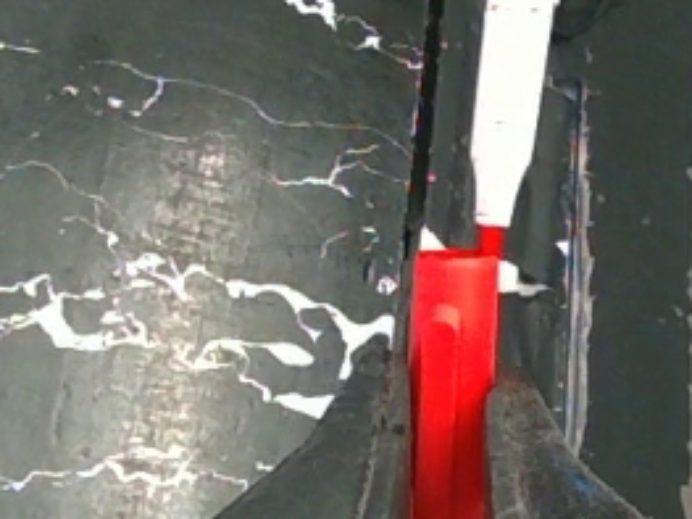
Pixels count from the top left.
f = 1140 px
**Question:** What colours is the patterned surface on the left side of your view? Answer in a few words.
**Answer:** Black with white veins

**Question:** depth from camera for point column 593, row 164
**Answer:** 0.436 m from the camera.

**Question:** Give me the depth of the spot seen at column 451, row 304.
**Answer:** It's about 0.142 m away.

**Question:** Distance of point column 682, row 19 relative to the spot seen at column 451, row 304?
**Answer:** That's roughly 0.375 m.

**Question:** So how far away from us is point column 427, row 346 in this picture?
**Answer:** It's 0.140 m away.

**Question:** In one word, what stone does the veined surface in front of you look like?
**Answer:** Marble

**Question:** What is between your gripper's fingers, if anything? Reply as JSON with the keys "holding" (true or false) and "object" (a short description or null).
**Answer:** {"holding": true, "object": "a red and white elongated object"}

